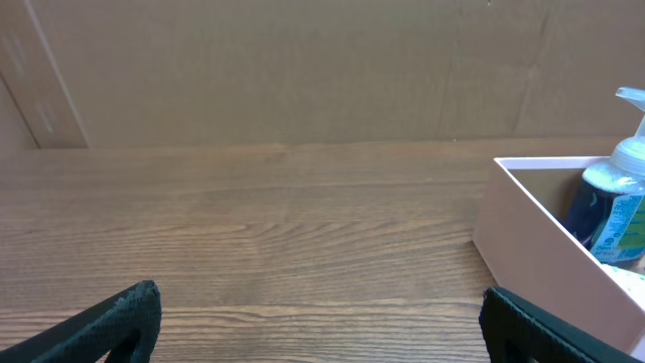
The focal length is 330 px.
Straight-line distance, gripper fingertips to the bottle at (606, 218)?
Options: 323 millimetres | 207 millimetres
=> 323 millimetres
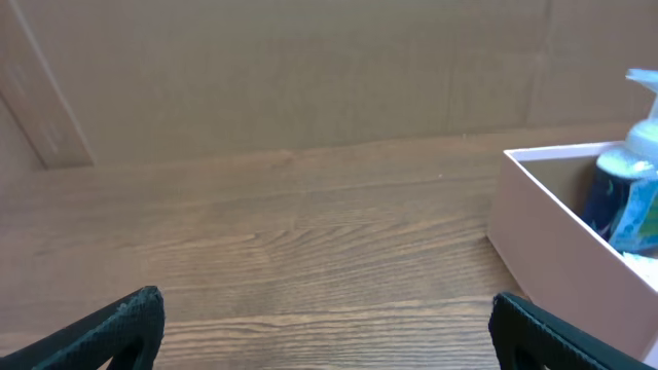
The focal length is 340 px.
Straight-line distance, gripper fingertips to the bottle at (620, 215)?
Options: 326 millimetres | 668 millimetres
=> 326 millimetres
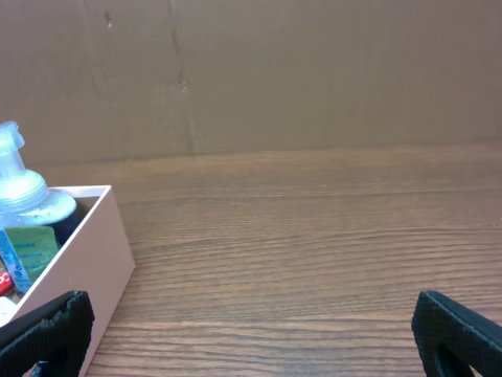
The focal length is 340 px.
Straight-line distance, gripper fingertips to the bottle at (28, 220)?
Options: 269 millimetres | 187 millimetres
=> 269 millimetres
